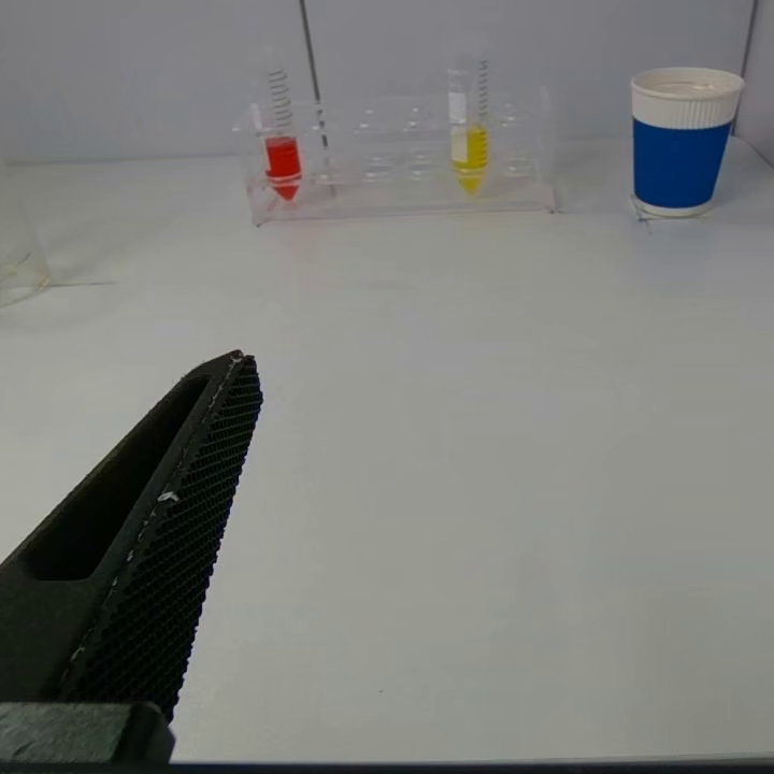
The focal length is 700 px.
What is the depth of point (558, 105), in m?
0.668
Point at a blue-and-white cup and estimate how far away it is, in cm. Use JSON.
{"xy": [686, 98], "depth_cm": 46.3}
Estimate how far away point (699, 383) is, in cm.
36.2
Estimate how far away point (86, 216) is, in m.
0.581
